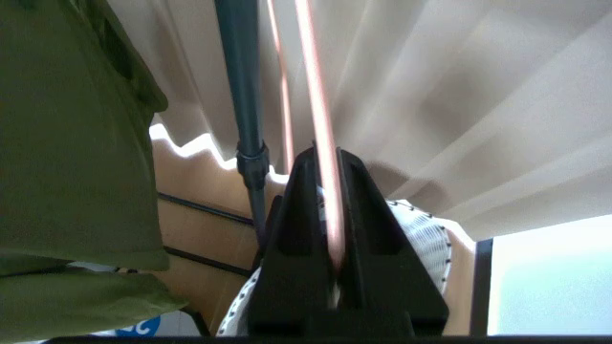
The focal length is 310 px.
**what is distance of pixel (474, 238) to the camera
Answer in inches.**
It's roughly 43.8 inches from the lens.

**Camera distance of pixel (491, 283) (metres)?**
1.009 metres.

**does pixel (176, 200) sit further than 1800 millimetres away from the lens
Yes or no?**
No

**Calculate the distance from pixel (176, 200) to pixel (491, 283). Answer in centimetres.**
It's about 105.7 centimetres.

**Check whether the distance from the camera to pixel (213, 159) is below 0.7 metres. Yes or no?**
No

